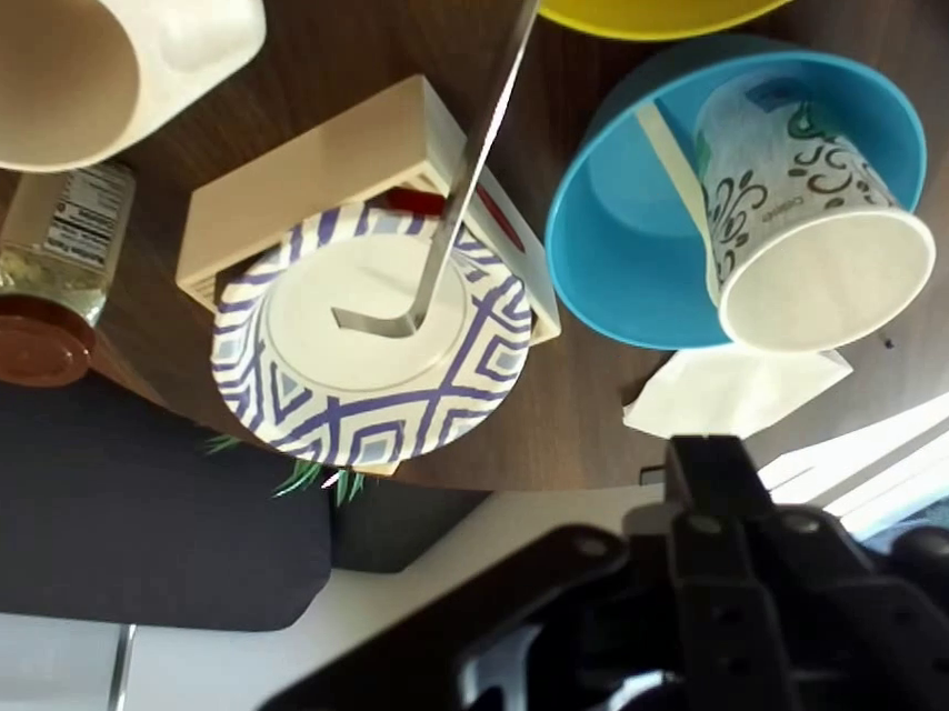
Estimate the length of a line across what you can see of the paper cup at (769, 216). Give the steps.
True size ≈ 12.0 cm
Opposite edges: (699, 137), (871, 331)
Size in the image = √((871 - 699)² + (331 - 137)²) = 259 px
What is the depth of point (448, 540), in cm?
175.4
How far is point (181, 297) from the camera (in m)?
0.457
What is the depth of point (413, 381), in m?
0.448
